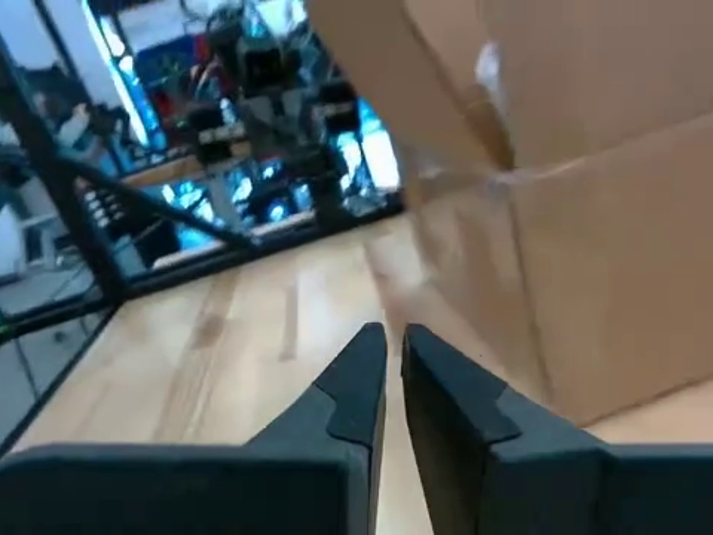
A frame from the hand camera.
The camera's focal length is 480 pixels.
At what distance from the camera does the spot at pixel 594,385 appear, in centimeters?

About 25.8 cm.

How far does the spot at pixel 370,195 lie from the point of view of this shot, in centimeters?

Somewhere near 74.7 cm.

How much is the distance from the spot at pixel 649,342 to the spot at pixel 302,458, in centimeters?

About 26.9 cm apart.

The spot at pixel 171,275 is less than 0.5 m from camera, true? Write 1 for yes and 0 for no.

0

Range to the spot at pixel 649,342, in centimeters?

25.0 cm or so.

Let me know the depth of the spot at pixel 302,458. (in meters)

0.034 m.

